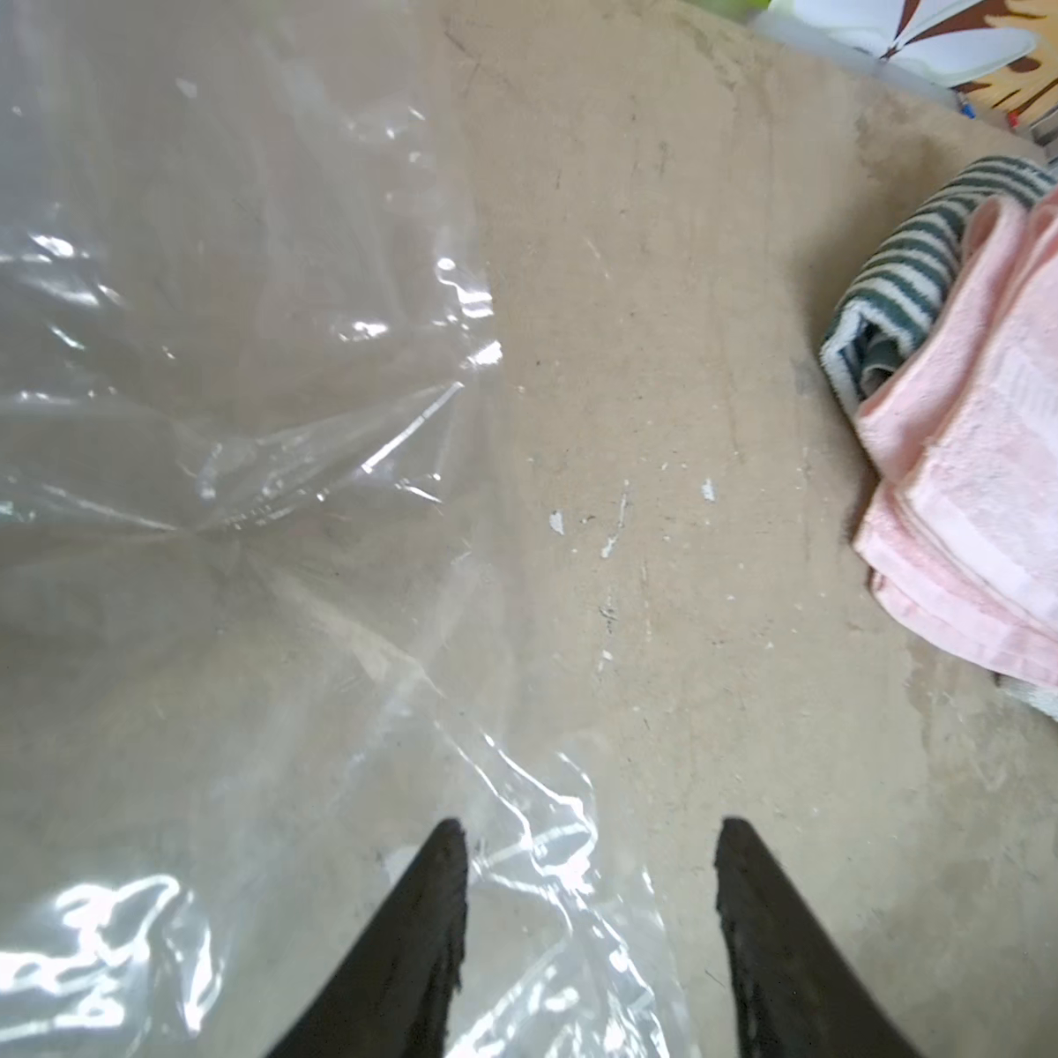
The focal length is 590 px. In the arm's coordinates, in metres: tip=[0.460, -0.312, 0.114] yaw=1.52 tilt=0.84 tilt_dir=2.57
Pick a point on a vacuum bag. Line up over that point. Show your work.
Vacuum bag: pixel (127, 368)
Spot straight below the gripper: (442, 769)
Error right in the picture ≈ -0.090 m
Error up in the picture ≈ 0.101 m
Picture right, in the arm's axes = (cos(yaw), sin(yaw)) = (cos(1.52), sin(1.52)) = (0.051, 0.999)
Picture up, in the arm's axes = (-sin(yaw), cos(yaw)) = (-0.999, 0.051)
Move = error right × picture right + error up × picture up = -0.090 × (0.051, 0.999) + 0.101 × (-0.999, 0.051) = (-0.105, -0.085) m
New position = tip + move = (0.460, -0.312) + (-0.105, -0.085) = (0.355, -0.397) m
Length of the move = √((-0.105)² + (-0.085)²) = 0.135 m
Already lined up (within 0.02 m)? 0.135 ≥ 0.02, so no
